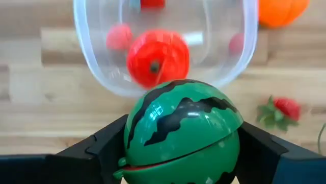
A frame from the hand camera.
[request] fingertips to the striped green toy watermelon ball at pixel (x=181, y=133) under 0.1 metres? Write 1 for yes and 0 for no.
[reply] 1
